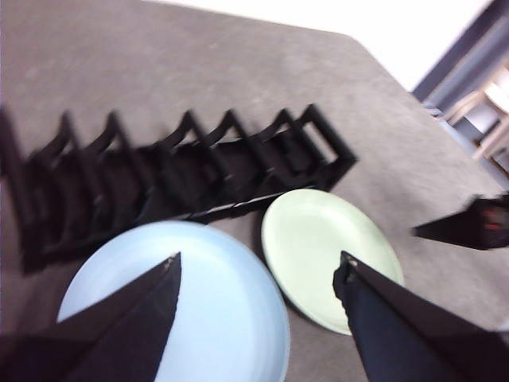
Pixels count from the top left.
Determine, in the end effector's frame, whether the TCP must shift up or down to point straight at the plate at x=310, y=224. Down.
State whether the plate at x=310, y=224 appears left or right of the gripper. Right.
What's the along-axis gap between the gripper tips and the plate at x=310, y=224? 13.0 in.
